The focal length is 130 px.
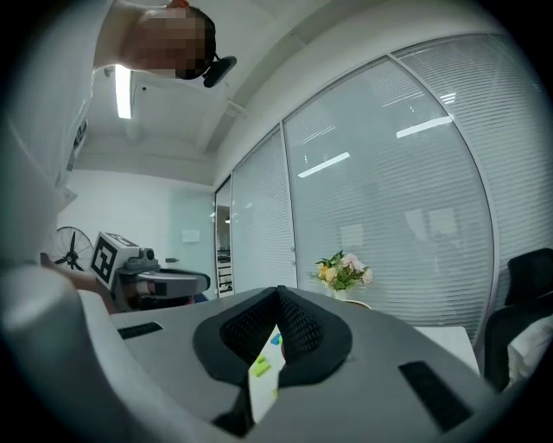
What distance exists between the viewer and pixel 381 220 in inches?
20.38

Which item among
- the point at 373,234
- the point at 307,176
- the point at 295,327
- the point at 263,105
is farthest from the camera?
the point at 263,105

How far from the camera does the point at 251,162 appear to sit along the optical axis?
1.45 metres

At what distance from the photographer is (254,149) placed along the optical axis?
4.640 ft

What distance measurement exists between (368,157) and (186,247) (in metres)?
2.54

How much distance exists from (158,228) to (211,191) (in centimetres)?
116.7

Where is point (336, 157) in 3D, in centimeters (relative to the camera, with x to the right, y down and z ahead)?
(35.5, -38.0, 70.0)

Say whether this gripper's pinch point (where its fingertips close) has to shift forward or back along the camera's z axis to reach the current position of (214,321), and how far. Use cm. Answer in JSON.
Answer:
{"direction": "back", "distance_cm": 5.3}

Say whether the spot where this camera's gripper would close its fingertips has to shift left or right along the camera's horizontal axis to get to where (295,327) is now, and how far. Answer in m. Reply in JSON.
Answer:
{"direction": "right", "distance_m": 0.019}

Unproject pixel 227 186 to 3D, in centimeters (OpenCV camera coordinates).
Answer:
(-84.5, -58.2, 211.7)

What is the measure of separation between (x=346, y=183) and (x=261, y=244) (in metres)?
0.84

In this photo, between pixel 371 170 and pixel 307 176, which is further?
pixel 307 176

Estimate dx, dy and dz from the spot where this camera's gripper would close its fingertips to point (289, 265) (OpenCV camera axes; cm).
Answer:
(9.7, 26.5, 79.6)

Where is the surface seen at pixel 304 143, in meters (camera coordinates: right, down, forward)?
(0.205, -0.579, 0.886)

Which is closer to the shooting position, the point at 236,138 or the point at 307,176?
the point at 307,176

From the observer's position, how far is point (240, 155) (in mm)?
1645

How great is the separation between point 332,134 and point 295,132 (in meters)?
0.36

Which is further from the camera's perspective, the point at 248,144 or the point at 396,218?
the point at 248,144

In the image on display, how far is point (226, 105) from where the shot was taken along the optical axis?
1582mm

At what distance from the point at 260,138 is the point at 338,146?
93.2cm

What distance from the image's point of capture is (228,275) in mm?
2289

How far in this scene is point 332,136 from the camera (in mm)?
720

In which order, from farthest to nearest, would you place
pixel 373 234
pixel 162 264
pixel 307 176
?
pixel 162 264 > pixel 307 176 > pixel 373 234

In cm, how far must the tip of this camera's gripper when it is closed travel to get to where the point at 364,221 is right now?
64.7

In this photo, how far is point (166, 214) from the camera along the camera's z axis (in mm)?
1784

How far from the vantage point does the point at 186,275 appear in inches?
6.18

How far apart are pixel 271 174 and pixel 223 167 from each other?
142.4 centimetres
